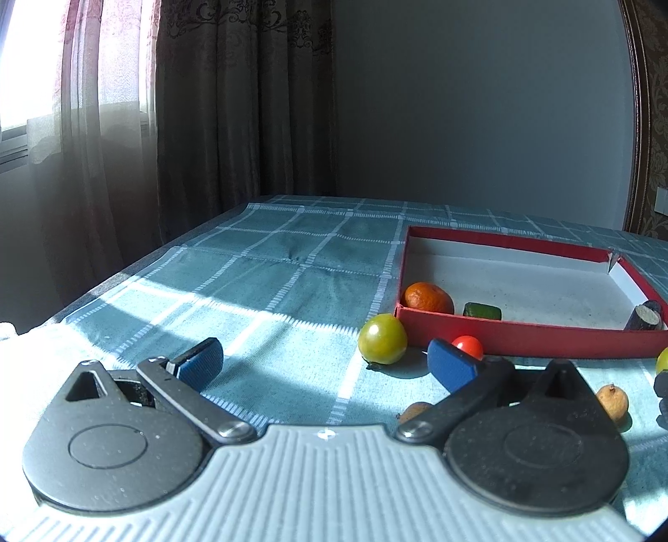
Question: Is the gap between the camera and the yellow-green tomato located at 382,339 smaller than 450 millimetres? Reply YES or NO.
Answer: YES

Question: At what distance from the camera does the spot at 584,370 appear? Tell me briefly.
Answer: Looks like 173 millimetres.

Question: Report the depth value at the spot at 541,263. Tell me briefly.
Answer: The depth is 334 millimetres.

